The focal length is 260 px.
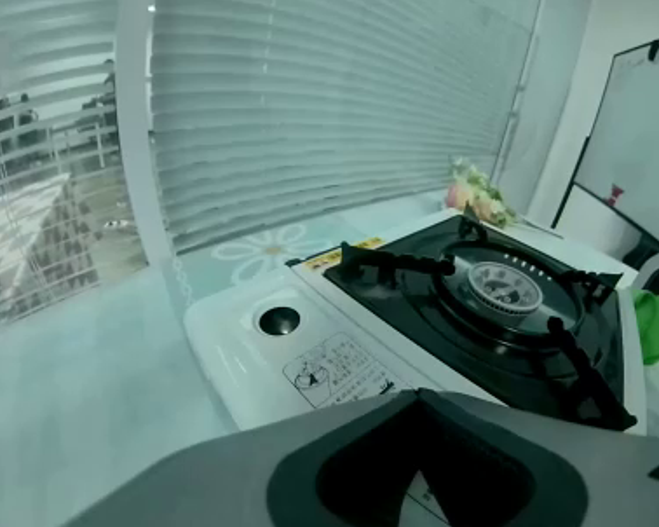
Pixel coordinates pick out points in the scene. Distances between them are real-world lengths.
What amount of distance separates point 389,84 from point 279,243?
35.6 cm

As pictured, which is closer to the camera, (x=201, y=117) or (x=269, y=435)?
(x=269, y=435)

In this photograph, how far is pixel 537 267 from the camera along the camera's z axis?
7.85 inches

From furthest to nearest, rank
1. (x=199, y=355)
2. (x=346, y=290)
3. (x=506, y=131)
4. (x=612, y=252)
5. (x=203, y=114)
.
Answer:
(x=612, y=252), (x=506, y=131), (x=203, y=114), (x=346, y=290), (x=199, y=355)

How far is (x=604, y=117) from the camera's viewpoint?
85.1 centimetres

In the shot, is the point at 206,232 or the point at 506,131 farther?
the point at 506,131

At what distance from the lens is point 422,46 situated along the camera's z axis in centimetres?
41.8

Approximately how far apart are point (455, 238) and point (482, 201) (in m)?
0.264

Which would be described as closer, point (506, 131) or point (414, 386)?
point (414, 386)

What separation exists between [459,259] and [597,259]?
1.564 feet

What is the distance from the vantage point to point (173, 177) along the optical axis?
0.331 meters

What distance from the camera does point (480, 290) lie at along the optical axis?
17.8cm

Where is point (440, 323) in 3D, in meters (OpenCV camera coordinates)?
(0.067, 0.038, 0.150)

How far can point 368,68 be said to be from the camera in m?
0.394

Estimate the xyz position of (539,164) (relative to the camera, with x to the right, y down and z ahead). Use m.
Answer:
(1.350, -0.679, 1.310)

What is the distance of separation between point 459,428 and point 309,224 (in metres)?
0.404

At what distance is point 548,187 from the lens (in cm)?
136.6

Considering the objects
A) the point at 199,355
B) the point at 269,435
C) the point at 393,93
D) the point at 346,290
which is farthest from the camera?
the point at 393,93

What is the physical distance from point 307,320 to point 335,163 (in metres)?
0.378

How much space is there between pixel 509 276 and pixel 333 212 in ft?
1.153

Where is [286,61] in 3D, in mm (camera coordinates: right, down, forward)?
(-75, -278, 327)

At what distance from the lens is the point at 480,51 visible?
0.501 meters

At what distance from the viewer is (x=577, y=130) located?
1.108 m
